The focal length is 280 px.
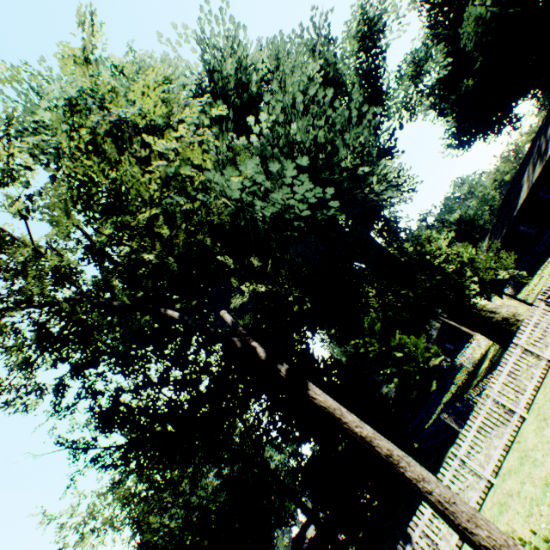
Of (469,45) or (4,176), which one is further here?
(469,45)

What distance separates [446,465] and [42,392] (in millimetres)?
16590

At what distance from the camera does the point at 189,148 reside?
26.6ft

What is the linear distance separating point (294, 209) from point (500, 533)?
10.9 m

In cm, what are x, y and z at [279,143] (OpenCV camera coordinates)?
(29, -796, 1659)

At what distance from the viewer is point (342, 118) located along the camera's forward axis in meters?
14.3

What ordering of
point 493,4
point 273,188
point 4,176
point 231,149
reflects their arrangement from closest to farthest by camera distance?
1. point 4,176
2. point 273,188
3. point 231,149
4. point 493,4

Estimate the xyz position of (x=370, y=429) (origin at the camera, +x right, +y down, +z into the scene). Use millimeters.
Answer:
(2419, 3894, 6941)

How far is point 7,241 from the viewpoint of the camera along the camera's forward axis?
24.1 feet

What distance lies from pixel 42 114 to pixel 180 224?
11.5 m

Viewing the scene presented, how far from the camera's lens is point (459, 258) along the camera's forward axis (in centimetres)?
1479

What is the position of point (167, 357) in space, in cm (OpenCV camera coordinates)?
(-616, 474, 1572)

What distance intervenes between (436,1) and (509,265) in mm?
48639

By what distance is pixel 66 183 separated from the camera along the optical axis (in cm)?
697

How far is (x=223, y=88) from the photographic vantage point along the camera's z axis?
1961cm

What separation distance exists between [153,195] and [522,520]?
1252 centimetres

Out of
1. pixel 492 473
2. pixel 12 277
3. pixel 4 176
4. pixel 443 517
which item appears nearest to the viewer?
pixel 443 517

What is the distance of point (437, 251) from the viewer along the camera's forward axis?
1680 centimetres

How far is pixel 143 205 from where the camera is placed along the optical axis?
12781 millimetres

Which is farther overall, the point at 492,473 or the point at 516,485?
the point at 492,473

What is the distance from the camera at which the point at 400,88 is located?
1114 inches

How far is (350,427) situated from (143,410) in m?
13.9

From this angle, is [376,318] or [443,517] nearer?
[443,517]
